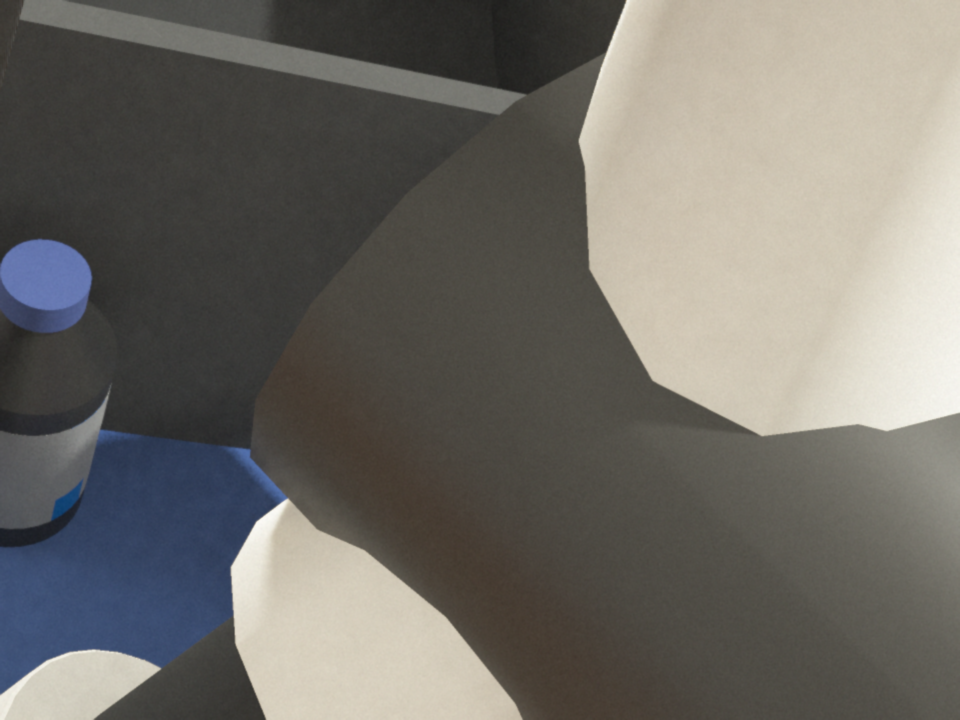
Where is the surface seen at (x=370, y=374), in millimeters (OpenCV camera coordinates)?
(-16, 2, 248)

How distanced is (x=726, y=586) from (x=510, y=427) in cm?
3.8

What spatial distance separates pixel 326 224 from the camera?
23.26 inches

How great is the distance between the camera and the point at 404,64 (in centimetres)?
87.3

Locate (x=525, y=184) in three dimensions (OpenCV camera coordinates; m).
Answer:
(0.007, -0.026, 0.246)

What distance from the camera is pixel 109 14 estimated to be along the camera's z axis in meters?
0.520

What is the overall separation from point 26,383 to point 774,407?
0.390 meters

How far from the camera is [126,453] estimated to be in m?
0.686

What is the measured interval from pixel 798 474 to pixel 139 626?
45.7cm

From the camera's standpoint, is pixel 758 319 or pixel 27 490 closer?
pixel 758 319

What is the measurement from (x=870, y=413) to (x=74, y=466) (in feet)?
1.436

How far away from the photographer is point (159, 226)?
58.7 centimetres

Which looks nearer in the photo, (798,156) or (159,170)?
(798,156)

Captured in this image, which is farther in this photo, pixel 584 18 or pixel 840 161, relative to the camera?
pixel 584 18

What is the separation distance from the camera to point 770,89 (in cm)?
21.8

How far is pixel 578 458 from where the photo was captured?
23.7 cm

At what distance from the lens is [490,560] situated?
0.805 feet
